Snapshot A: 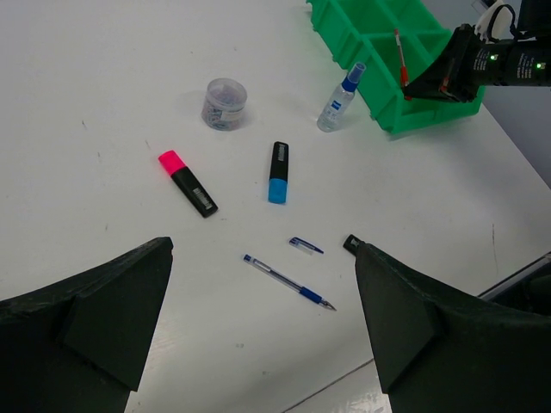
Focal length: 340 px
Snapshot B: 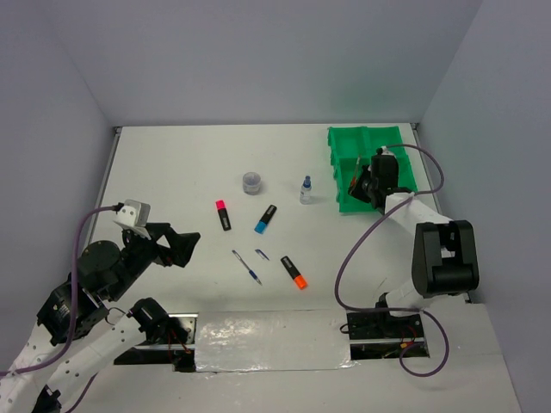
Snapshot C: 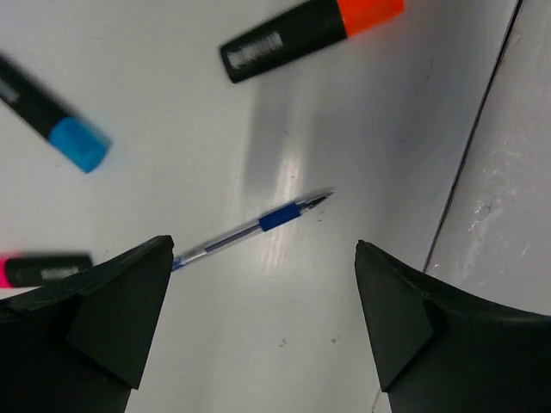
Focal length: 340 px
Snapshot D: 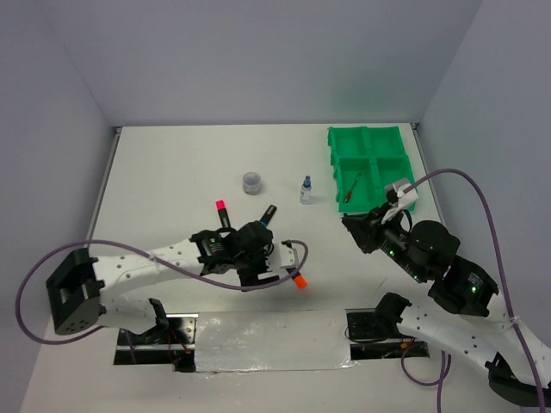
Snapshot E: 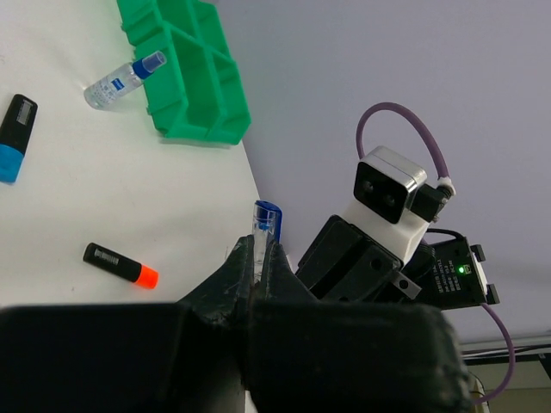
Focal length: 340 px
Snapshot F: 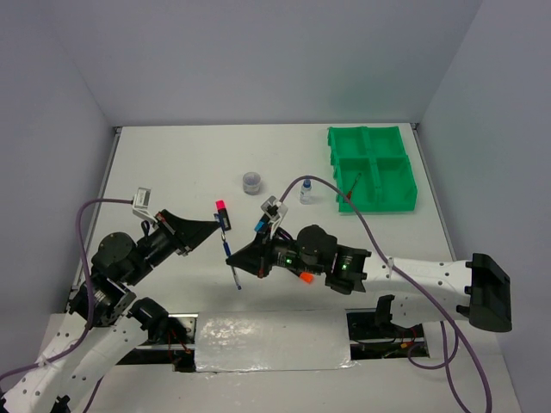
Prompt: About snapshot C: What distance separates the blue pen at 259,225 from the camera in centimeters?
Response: 23.7

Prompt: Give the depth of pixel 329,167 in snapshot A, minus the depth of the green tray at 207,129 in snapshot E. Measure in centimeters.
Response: -10.0

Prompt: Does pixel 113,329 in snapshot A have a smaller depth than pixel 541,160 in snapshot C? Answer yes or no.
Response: yes

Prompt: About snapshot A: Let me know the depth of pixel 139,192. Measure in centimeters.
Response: 43.6

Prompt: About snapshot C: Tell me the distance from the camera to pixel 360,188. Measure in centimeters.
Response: 22.0

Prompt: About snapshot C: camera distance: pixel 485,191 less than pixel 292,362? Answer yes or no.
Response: yes

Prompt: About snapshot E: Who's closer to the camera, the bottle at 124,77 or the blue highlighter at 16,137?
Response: blue highlighter

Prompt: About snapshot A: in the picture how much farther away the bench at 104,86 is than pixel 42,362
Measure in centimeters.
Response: 42.4

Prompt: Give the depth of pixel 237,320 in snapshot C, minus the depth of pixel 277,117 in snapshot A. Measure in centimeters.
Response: -29.5

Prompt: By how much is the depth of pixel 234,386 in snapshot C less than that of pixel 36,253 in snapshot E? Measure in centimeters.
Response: 6.0

